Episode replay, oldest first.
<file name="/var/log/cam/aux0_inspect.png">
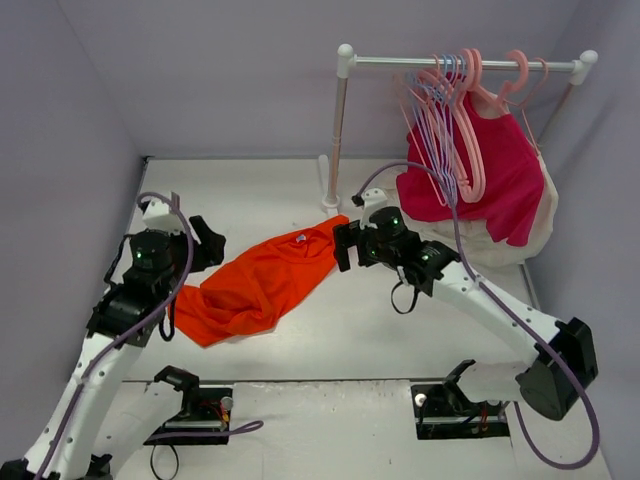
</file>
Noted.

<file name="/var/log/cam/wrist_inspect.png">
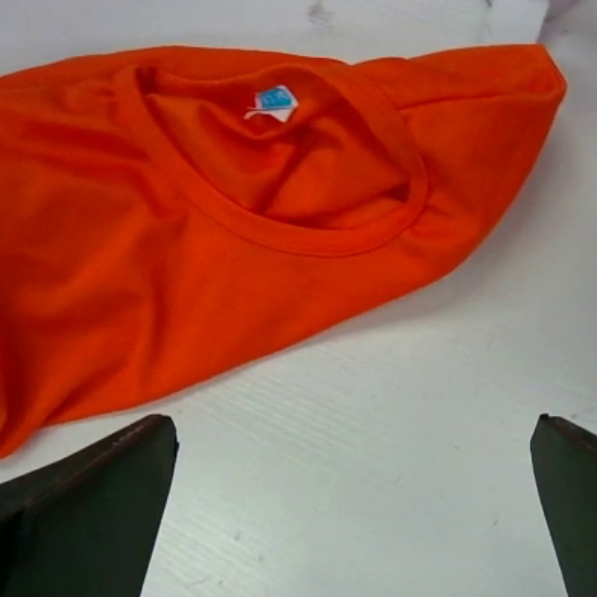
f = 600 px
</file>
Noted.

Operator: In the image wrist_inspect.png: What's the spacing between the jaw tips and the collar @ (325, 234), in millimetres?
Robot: roughly 181 mm
